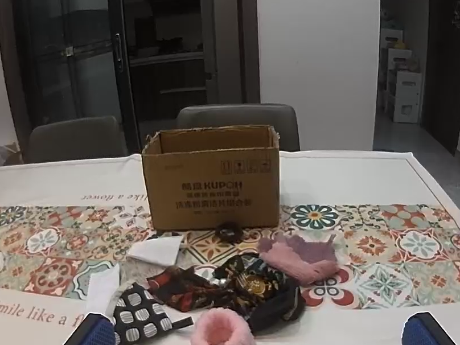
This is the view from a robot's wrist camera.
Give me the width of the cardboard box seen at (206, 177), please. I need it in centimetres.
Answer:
22.7 cm.
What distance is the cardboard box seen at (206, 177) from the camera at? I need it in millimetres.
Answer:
580 mm.
